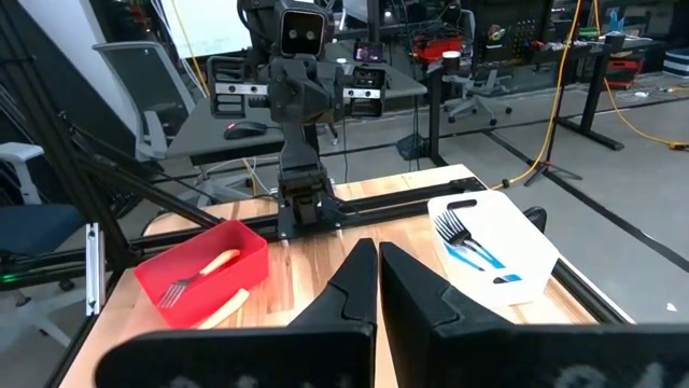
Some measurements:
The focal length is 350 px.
narrower than 41 centimetres, the red tray near (180, 262)?
Yep
From where this photo was taken, how far away is the red tray near (180, 262) in cm?
58.9 centimetres
